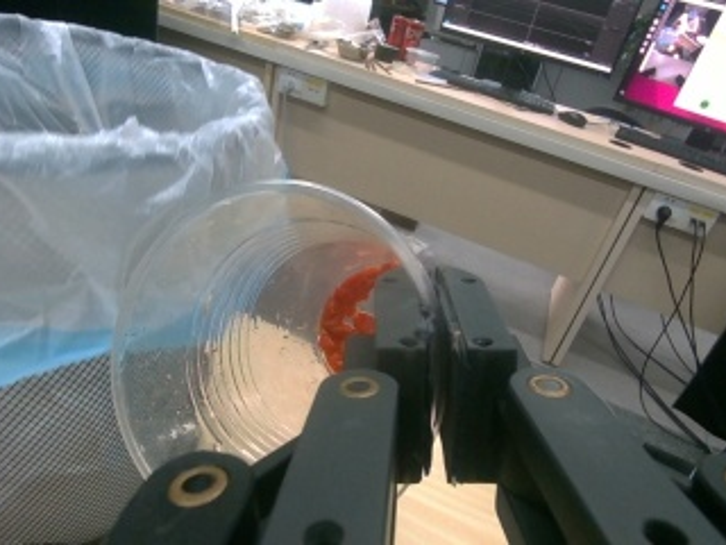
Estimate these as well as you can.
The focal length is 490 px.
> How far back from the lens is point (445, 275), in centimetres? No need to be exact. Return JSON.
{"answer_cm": 10}
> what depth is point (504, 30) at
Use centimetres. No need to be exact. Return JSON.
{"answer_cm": 165}
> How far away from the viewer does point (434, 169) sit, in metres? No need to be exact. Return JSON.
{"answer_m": 1.55}
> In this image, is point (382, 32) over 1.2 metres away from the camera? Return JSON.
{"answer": true}
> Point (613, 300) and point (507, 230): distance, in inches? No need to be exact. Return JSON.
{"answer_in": 37}
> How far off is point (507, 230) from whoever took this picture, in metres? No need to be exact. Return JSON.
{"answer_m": 1.55}
